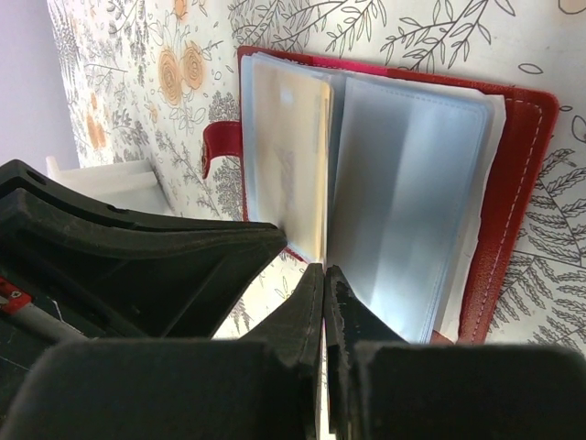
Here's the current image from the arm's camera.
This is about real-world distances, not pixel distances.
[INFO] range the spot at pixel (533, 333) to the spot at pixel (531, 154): 59 millimeters
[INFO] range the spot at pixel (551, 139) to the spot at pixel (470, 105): 25 millimeters
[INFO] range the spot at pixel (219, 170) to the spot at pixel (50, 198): 128 millimeters
